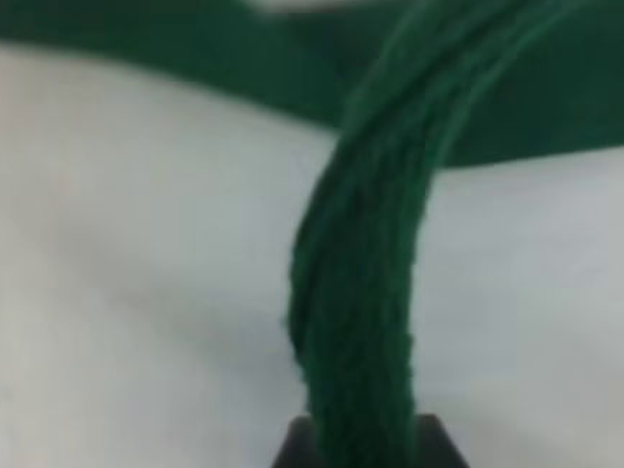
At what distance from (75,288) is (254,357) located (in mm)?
46

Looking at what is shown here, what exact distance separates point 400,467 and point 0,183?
0.142 metres

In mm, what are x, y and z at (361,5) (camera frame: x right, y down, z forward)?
(11, -50, 193)

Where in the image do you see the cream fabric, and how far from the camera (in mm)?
(133,324), 211 mm

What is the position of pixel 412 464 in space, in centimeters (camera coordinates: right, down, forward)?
(1.2, 2.7, 10.2)

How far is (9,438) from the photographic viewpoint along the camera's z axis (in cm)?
22.3

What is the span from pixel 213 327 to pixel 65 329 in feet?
0.120

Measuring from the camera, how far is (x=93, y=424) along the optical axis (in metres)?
0.217

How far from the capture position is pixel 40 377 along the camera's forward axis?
0.217m

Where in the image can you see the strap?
(362, 281)

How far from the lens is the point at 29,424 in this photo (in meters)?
0.220

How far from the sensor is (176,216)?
20.5 centimetres

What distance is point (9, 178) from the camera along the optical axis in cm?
20.7

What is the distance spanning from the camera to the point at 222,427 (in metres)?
0.214

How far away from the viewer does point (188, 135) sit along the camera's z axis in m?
0.202
